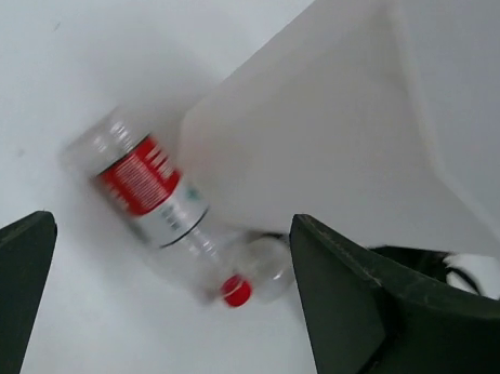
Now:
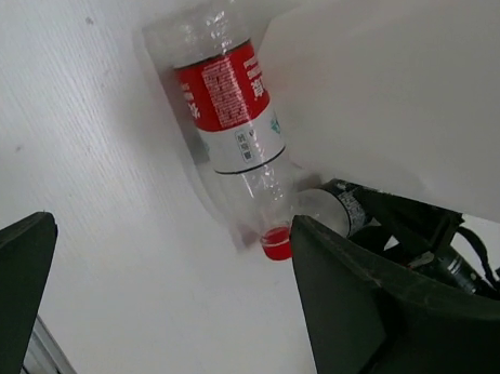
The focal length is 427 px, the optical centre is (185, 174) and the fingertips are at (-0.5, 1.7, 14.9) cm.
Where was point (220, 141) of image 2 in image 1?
[151, 221]
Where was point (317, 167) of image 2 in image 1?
[245, 219]
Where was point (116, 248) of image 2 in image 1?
[83, 332]
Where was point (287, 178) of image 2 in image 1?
[222, 240]
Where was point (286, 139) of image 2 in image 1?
[207, 203]
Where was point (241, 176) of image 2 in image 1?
[180, 245]
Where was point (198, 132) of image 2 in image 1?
[132, 219]
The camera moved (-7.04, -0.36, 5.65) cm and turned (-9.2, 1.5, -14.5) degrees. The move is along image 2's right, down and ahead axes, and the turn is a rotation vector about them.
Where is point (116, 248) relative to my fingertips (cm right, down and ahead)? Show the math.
In image 1: (83, 332)
Lens distortion: small
With the camera's turn undone = (83, 332) rotated by (9.2, -1.5, 14.5) degrees = (49, 229)
Parallax in x = 49 − 116 = -67 px
Pixels from centre = 49 − 185 = -136 px
Depth = (focal length × move right − pixels from centre × move ahead) / parallax = (427 × (-7.04) − (-136) × 5.65) / (-67) = (-3006.08 − (-768.4)) / (-67) = -2237.68 / (-67) = 33.4 cm
Right of the camera = (x − centre x) × depth / focal length = (116 − 185) × 33.4 / 427 = -5.4 cm
Down from the camera = (y − centre y) × depth / focal length = (248 − 174) × 33.4 / 427 = 5.8 cm
From the fingertips = (right, down, depth) − fingertips = (-5.4, 5.8, 33.4) − (-0.5, 1.7, 14.9) = (-4.9, 4.1, 18.5) cm
Between the fingers? no
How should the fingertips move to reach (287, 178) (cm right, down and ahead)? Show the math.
In image 1: (222, 240)
Lens distortion: small
With the camera's turn undone = (222, 240) rotated by (9.2, -1.5, 14.5) degrees = (202, 177)
Parallax in x = 202 − 287 = -85 px
Pixels from centre = 202 − 185 = 17 px
Depth = (focal length × move right − pixels from centre × move ahead) / parallax = (427 × (-7.04) − 17 × 5.65) / (-85) = (-3006.08 − 96.05) / (-85) = -3102.13 / (-85) = 36.5 cm
Right of the camera = (x − centre x) × depth / focal length = (287 − 185) × 36.5 / 427 = 8.7 cm
Down from the camera = (y − centre y) × depth / focal length = (178 − 174) × 36.5 / 427 = 0.3 cm
From the fingertips = (right, down, depth) − fingertips = (8.7, 0.3, 36.5) − (-0.5, 1.7, 14.9) = (9.2, -1.4, 21.6) cm
Between the fingers? no
